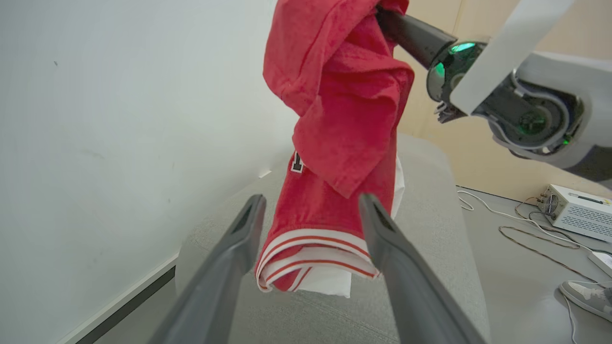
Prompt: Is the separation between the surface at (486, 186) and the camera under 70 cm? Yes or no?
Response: no

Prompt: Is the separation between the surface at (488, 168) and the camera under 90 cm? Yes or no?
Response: no

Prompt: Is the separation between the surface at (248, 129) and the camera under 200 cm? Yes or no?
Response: yes

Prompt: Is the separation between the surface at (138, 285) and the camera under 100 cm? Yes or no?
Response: yes

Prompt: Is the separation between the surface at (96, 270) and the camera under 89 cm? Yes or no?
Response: yes

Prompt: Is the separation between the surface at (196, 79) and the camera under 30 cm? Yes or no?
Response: no

